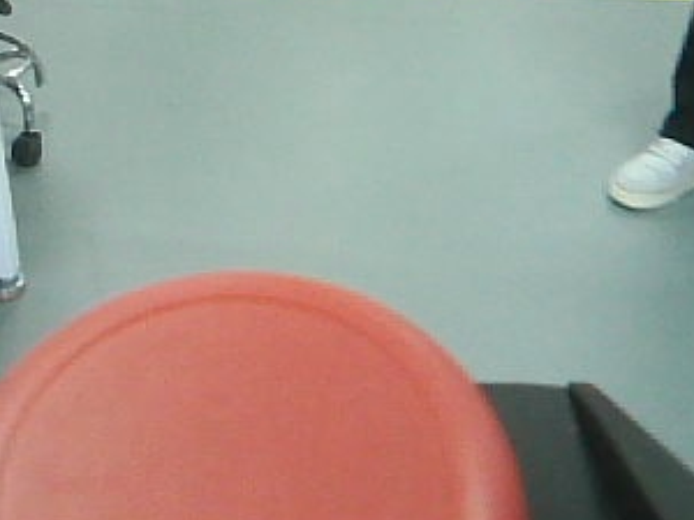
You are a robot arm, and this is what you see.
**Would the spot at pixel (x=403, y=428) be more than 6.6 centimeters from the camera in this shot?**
Yep

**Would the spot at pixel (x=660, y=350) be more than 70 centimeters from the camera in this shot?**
Yep

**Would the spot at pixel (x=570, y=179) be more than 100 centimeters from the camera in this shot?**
Yep

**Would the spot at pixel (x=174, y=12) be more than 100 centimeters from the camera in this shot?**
Yep

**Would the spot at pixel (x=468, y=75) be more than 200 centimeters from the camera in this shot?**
Yep

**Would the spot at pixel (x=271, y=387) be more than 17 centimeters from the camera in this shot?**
Nope

